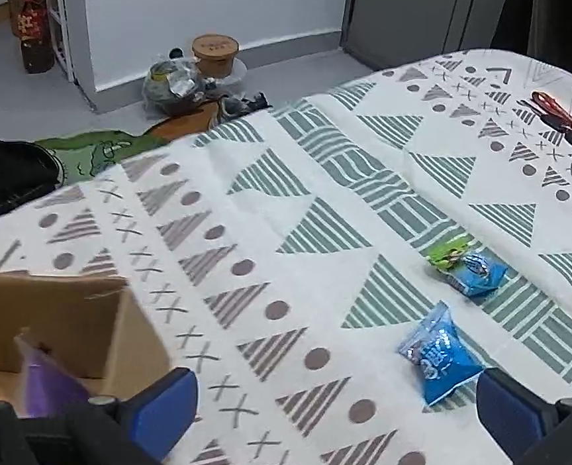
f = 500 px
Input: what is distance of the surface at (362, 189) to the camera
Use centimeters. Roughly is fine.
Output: 45
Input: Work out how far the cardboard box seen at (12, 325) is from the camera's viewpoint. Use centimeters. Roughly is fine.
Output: 27
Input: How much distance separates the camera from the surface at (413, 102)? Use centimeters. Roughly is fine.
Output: 56
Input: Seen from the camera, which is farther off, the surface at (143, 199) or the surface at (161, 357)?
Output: surface at (143, 199)
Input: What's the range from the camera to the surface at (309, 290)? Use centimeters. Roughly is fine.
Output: 37
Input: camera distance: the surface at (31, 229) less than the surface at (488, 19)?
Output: yes
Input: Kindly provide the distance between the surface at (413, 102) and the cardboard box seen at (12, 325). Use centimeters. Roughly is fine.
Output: 49
